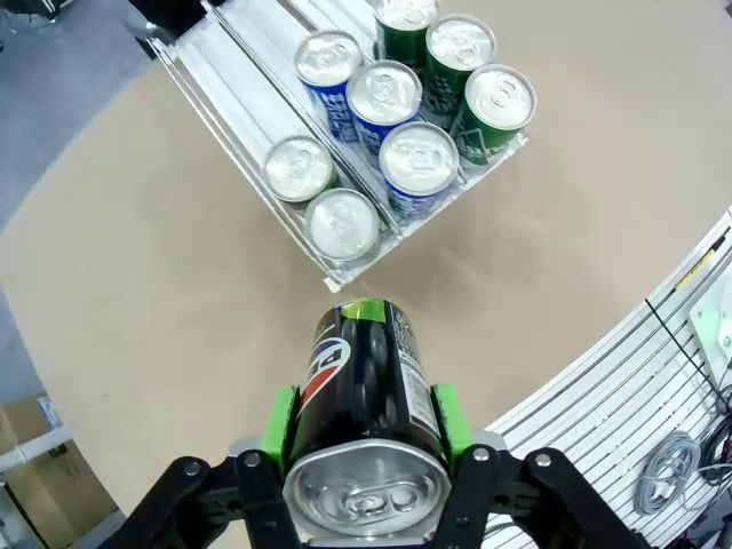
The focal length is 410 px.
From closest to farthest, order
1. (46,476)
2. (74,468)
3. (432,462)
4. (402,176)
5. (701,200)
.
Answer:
1. (432,462)
2. (402,176)
3. (701,200)
4. (46,476)
5. (74,468)

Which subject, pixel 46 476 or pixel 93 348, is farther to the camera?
pixel 46 476

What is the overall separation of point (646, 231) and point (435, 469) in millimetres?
428

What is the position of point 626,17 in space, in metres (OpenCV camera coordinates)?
(0.342, -0.343, 0.388)

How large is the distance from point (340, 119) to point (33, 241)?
1.546ft

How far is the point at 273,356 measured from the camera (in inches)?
16.52

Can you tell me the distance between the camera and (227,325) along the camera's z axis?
0.423 metres

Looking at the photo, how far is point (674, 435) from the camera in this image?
0.504m

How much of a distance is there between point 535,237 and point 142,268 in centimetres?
43.8

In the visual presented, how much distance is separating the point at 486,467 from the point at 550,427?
51.8cm

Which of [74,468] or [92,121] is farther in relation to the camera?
[74,468]

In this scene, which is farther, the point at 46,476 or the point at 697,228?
the point at 46,476

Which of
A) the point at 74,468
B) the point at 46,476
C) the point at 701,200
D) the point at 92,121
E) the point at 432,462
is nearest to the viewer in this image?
the point at 432,462

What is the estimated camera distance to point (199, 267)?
42.5cm

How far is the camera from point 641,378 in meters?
0.517

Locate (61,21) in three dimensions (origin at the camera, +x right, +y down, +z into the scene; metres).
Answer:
(-1.622, -1.349, 1.411)

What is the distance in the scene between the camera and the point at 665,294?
516 millimetres

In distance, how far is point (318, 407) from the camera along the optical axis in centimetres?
12.3

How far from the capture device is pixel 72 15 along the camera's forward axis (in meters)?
1.406

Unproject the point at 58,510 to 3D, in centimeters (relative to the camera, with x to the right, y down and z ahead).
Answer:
(-111.9, 84.8, 100.1)

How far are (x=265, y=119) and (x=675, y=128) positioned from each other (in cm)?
49.4

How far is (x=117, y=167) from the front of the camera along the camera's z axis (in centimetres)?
43.3

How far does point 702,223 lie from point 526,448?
1.288 feet
